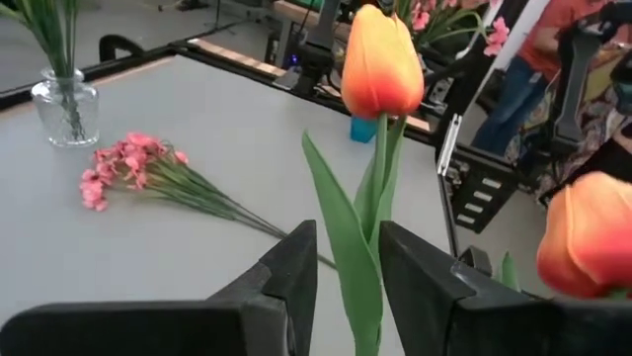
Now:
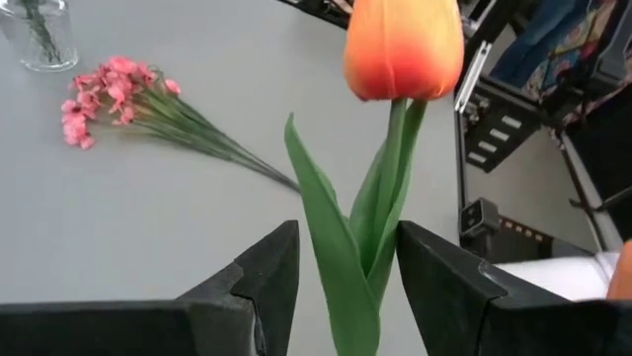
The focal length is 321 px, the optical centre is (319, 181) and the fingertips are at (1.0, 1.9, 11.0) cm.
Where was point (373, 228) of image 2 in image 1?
[371, 215]
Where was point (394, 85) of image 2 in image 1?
[377, 101]
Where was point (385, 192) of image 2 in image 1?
[378, 183]
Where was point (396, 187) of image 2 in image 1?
[384, 179]
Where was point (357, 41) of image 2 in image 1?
[350, 73]
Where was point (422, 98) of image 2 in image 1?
[397, 111]
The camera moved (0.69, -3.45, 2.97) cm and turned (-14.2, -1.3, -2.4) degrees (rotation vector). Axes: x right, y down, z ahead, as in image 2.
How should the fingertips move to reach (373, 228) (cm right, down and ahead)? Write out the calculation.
Same point in image 1: (371, 215)
Lens distortion: small
With the camera's turn undone = (371, 215) rotated by (14.2, 1.3, 2.4) degrees = (379, 137)
Parallax in y = 137 - 228 = -91 px
Pixels from centre = 137 - 181 = -44 px
Depth = (focal length * move down - pixels from centre * move ahead) / parallax = (321 * (-3.45) - (-44) * 2.97) / (-91) = (-1107.45 - (-130.68)) / (-91) = -976.77 / (-91) = 10.7 cm
Right of the camera = (x - centre x) * depth / focal length = (373 - 319) * 10.7 / 321 = 1.8 cm
Down from the camera = (y - centre y) * depth / focal length = (228 - 181) * 10.7 / 321 = 1.6 cm
From the fingertips = (right, down, depth) - fingertips = (1.8, 1.6, 10.7) - (1.0, 1.9, 11.0) = (0.8, -0.3, -0.3) cm
Would the fingertips close on that exact spot? yes
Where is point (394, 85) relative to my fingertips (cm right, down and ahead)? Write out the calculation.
Same point in image 1: (377, 101)
Lens distortion: small
With the camera's turn undone = (377, 101) rotated by (14.2, 1.3, 2.4) degrees = (396, 11)
Parallax in y = 11 - 85 = -74 px
Pixels from centre = 11 - 181 = -170 px
Depth = (focal length * move down - pixels from centre * move ahead) / parallax = (321 * (-3.45) - (-170) * 2.97) / (-74) = (-1107.45 - (-504.9)) / (-74) = -602.55 / (-74) = 8.1 cm
Right of the camera = (x - centre x) * depth / focal length = (394 - 319) * 8.1 / 321 = 1.9 cm
Down from the camera = (y - centre y) * depth / focal length = (85 - 181) * 8.1 / 321 = -2.4 cm
From the fingertips = (right, down, depth) - fingertips = (1.9, -2.4, 8.1) - (1.0, 1.9, 11.0) = (0.9, -4.3, -2.9) cm
Would the fingertips close on that exact spot? no
